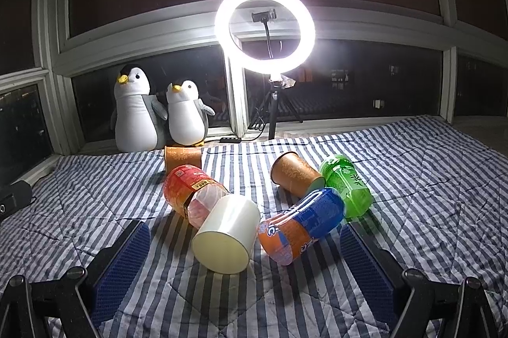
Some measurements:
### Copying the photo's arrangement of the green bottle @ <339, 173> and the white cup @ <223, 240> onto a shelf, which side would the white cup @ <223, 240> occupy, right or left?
left

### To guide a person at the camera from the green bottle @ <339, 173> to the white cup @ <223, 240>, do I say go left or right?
left

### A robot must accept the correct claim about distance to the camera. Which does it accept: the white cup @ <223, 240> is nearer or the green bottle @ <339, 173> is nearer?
the white cup is nearer

